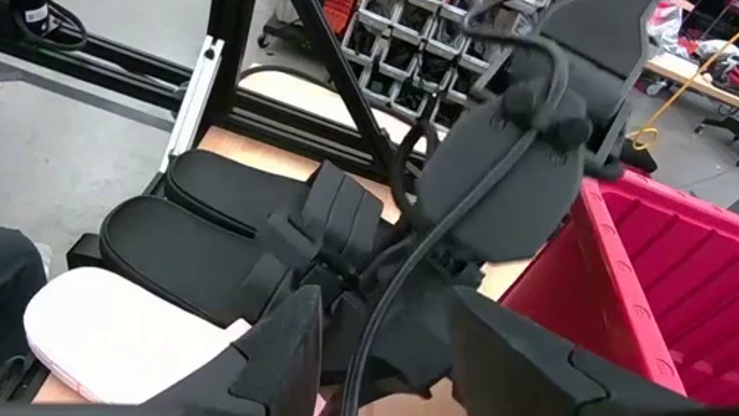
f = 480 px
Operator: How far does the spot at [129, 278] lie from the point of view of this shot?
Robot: 13.8 in
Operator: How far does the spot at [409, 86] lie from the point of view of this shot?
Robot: 83.7 in
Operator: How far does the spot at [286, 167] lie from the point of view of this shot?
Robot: 21.3 in
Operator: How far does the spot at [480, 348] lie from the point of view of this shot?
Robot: 3.4 in
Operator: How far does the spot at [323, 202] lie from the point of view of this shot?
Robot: 17.0 in
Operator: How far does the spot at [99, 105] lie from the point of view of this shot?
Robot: 65.7 in
